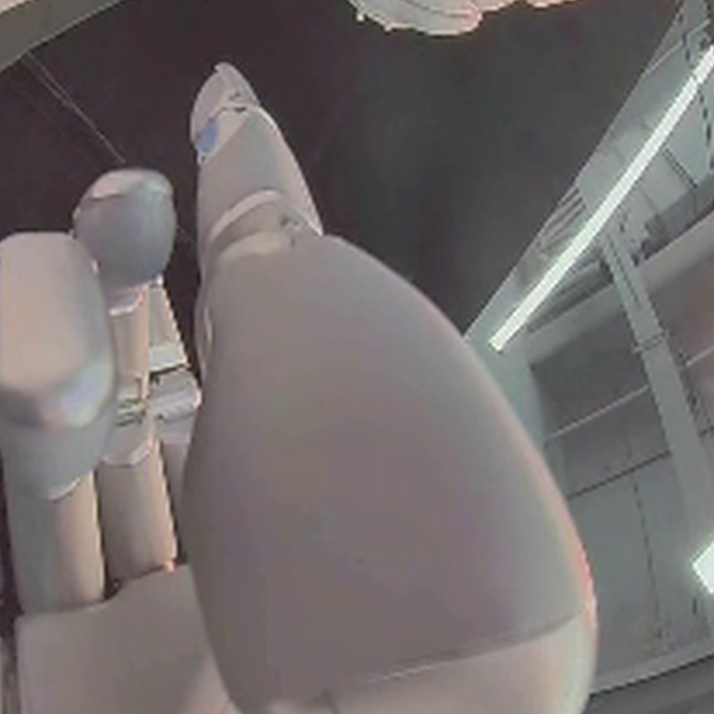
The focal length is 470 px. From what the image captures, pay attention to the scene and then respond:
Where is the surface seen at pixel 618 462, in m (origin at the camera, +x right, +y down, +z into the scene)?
(1.612, 0.542, 2.684)

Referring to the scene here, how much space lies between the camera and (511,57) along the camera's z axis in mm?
1114

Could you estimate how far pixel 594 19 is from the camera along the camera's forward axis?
1.111 metres

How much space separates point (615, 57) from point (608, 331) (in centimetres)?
195.2

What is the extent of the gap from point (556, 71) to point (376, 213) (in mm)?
608

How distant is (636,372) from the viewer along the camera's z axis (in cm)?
265.2

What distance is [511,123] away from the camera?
119.1 cm

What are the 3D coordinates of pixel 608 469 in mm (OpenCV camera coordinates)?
(1553, 575, 2708)

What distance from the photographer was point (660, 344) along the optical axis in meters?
2.251

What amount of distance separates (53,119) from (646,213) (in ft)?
10.852

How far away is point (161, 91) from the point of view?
0.883 m

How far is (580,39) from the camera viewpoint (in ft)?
3.708

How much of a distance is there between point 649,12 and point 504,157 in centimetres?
63.0

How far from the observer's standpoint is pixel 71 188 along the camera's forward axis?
742mm

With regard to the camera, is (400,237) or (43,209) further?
(400,237)

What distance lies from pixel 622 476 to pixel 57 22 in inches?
123.01

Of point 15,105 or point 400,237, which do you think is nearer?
point 15,105

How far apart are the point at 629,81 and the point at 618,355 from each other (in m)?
1.851

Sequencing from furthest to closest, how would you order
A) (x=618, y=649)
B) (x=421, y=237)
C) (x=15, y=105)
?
(x=618, y=649)
(x=421, y=237)
(x=15, y=105)

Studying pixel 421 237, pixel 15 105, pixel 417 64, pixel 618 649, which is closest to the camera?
pixel 15 105

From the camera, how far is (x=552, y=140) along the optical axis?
1.237 m

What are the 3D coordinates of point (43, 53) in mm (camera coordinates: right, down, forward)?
(-574, -450, 655)

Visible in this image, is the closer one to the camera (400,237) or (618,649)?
(400,237)
